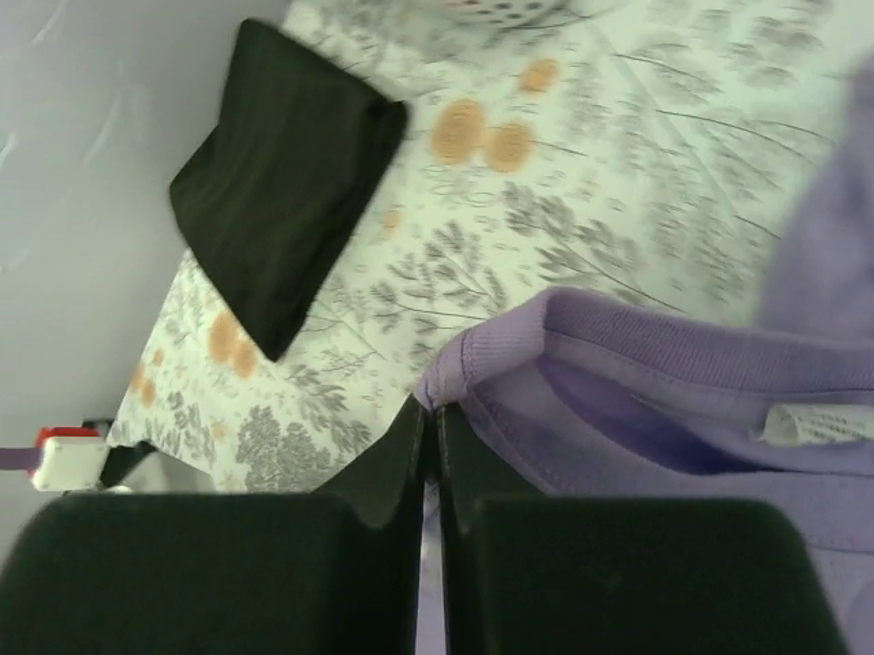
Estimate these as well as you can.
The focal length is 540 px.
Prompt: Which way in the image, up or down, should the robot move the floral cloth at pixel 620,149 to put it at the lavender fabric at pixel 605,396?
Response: down

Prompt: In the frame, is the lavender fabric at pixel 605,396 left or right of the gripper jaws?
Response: right

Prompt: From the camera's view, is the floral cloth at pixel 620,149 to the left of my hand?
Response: no

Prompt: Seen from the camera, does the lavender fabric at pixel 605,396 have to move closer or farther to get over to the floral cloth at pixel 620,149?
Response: farther

